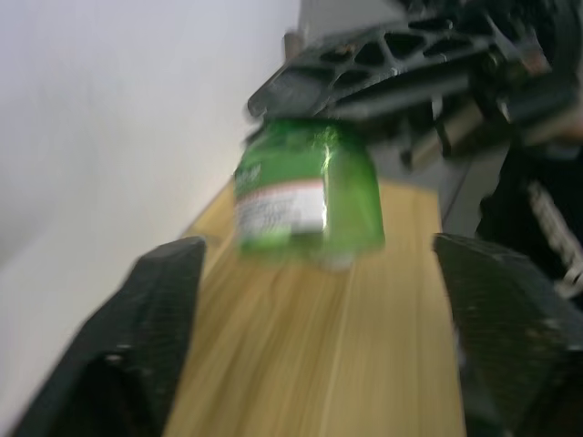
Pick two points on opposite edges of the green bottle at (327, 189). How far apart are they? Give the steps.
Real span ≈ 3.9 cm
Edges: (235, 189), (378, 189)
Span in pixels = 378 − 235 = 143 px
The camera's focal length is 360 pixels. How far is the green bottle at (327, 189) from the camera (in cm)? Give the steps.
Distance = focal length × real span ÷ span in pixels = 360 × 3.9 ÷ 143 = 9.8 cm
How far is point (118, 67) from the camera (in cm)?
26.2
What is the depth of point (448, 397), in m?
0.274
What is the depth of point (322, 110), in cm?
9.4
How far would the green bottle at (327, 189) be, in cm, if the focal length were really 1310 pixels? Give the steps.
Distance = focal length × real span ÷ span in pixels = 1310 × 3.9 ÷ 143 = 35.7 cm
